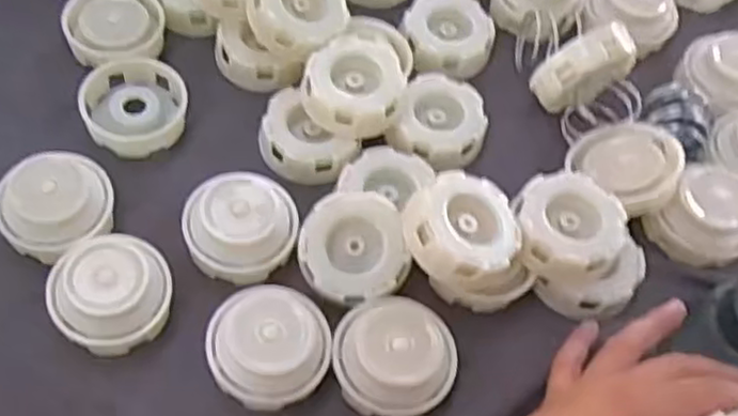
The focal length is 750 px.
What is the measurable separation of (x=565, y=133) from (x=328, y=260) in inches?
8.10

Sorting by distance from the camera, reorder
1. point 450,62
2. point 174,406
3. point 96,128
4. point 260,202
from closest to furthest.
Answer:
point 174,406 < point 260,202 < point 96,128 < point 450,62

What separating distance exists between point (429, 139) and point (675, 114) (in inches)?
6.40

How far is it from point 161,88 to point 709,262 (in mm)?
373

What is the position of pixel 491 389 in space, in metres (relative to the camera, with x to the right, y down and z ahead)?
(0.069, 0.103, 0.424)

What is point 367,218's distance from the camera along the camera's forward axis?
0.431m

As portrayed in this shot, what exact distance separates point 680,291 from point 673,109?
0.415 feet

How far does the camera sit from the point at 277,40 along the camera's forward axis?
0.501m

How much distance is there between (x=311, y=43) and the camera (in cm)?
49.8

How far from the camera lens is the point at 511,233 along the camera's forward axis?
16.74 inches

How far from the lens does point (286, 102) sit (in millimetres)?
495

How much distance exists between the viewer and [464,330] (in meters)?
0.439

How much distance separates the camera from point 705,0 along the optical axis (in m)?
0.624

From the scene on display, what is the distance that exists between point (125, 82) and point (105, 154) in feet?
0.194

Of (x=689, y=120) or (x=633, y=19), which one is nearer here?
(x=689, y=120)

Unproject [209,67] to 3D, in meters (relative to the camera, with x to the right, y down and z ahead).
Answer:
(-0.114, -0.098, 0.531)

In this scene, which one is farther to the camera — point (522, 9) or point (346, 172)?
point (522, 9)

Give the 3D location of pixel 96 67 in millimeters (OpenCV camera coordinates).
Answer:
(-188, -96, 509)

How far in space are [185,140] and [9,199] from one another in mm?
122

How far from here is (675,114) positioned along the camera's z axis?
0.517 metres

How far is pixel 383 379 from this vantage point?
38.3cm

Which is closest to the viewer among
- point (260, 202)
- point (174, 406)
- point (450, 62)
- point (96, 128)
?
point (174, 406)
